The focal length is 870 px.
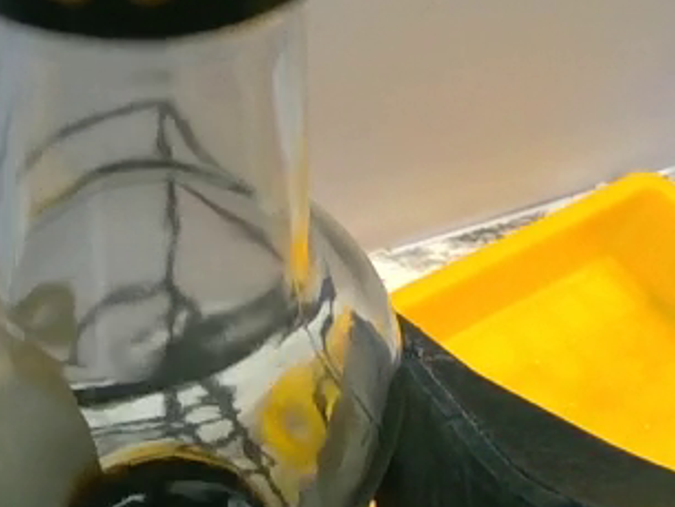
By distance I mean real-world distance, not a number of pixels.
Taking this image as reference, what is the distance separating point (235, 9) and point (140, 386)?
49mm

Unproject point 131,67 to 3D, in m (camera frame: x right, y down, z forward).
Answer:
(-0.017, -0.015, 0.068)

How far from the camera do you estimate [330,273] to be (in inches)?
4.32

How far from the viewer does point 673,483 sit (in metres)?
0.081

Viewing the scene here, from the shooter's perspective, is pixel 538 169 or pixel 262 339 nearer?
pixel 262 339

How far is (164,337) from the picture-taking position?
0.094 metres

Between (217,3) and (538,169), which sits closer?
(217,3)

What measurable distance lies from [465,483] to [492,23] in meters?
0.318

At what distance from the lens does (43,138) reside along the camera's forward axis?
2.94 inches

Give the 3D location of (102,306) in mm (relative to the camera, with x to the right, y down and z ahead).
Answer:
(-25, 6, 90)

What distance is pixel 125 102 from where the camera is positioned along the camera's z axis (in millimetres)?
71

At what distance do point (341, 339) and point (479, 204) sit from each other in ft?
1.335

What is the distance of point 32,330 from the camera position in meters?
0.096

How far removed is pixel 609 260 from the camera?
0.514m

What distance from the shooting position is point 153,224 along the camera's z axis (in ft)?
0.273

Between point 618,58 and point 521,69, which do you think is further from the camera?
point 618,58
